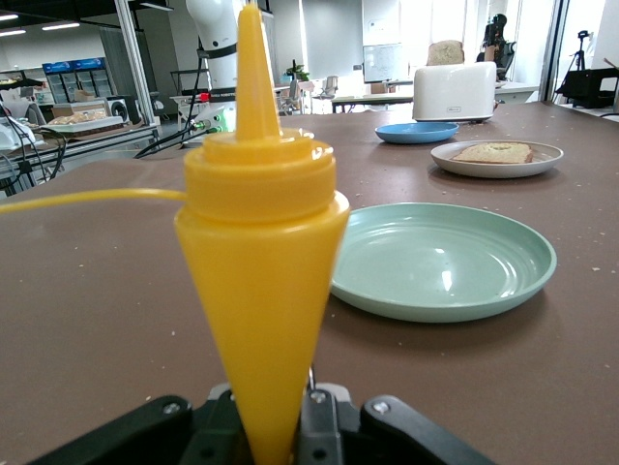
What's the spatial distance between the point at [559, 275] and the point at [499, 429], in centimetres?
It's about 17.5 centimetres.

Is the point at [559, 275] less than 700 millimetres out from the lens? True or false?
true

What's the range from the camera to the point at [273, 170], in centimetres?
The camera is 7.1 centimetres from the point at [273, 170].

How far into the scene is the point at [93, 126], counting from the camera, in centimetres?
Depth: 174.3 centimetres.

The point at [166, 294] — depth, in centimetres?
It's roughly 32.1 centimetres from the lens.

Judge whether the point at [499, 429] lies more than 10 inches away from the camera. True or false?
false

